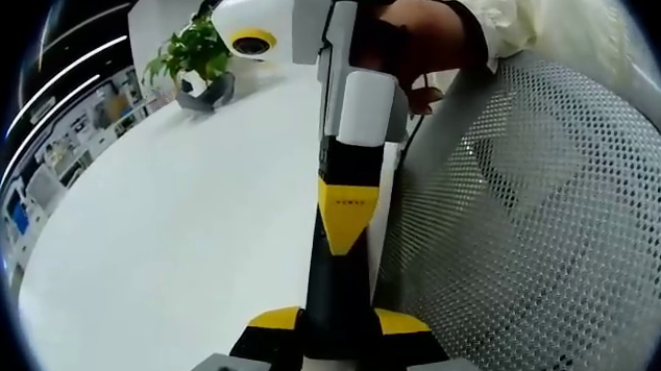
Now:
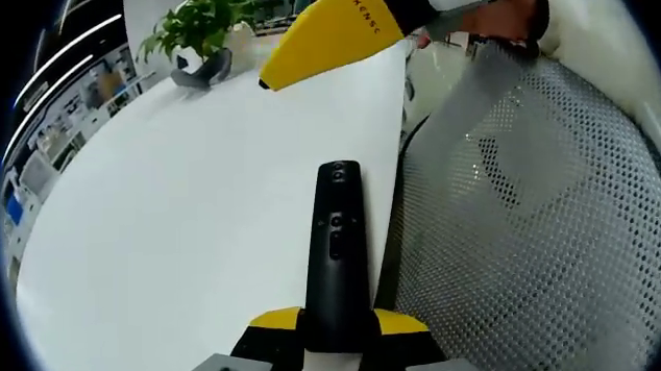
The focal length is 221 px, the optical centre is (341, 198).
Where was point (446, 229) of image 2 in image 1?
[444, 235]
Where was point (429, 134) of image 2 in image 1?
[424, 144]
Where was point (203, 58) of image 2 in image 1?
[207, 82]
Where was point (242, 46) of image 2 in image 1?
[244, 70]
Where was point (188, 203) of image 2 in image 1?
[189, 219]
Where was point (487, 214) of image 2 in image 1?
[484, 214]
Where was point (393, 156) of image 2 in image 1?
[391, 170]
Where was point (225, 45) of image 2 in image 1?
[228, 69]
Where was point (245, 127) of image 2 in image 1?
[247, 147]
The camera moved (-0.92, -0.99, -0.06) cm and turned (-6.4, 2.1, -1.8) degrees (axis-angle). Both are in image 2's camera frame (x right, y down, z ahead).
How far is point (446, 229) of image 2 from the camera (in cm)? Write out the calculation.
Match in image 1: (444, 235)
Lens distortion: too large to triangulate
Estimated depth ≈ 13.5 cm
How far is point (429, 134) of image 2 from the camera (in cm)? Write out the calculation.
Match in image 1: (424, 144)
Lens distortion: too large to triangulate
Estimated depth ≈ 19.1 cm
